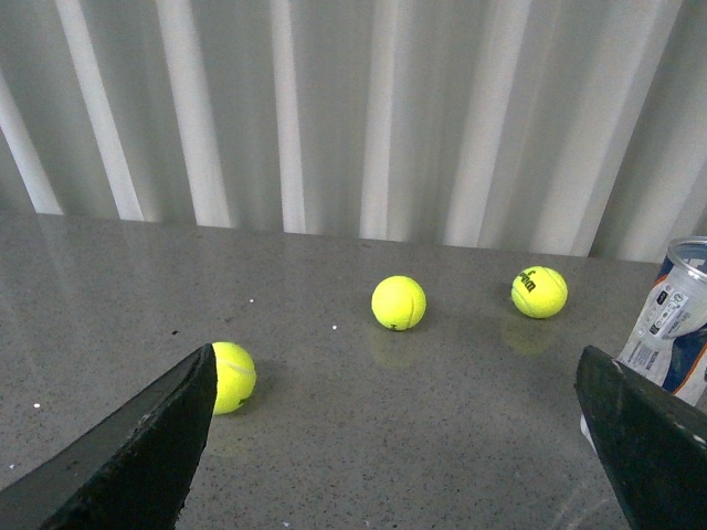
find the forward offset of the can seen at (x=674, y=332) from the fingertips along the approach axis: roughly 17.8 centimeters
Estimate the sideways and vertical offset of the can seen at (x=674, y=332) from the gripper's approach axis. right 22.8 centimeters, then down 13.0 centimeters
